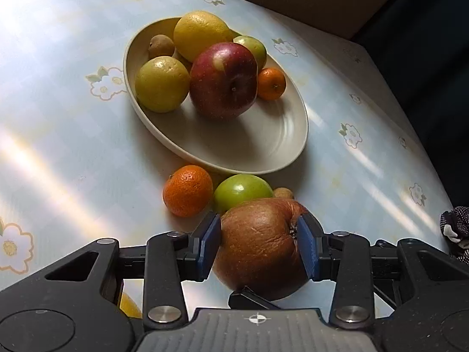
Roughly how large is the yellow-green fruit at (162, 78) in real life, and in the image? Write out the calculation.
Actual size ≈ 4.6 cm
Endpoints: (162, 56), (162, 112)
Size in pixels = 112 - 56 = 56 px
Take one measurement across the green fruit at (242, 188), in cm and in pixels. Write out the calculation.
Actual size ≈ 4.1 cm
Endpoints: (213, 199), (265, 181)
Size in pixels = √((265 - 213)² + (199 - 181)²) = 55 px
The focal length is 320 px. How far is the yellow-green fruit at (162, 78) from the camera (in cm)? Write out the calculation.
Depth = focal length × actual size / size in pixels = 320 × 4.6 / 56 = 26.3 cm
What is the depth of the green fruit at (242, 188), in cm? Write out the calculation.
Depth = focal length × actual size / size in pixels = 320 × 4.1 / 55 = 23.9 cm
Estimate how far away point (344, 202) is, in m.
0.340
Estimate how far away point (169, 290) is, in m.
0.067
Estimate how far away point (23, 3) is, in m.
0.243
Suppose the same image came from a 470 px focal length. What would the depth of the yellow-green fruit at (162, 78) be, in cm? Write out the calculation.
Depth = focal length × actual size / size in pixels = 470 × 4.6 / 56 = 38.6 cm
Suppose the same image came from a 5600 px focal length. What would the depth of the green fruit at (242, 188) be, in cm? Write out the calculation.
Depth = focal length × actual size / size in pixels = 5600 × 4.1 / 55 = 417.5 cm
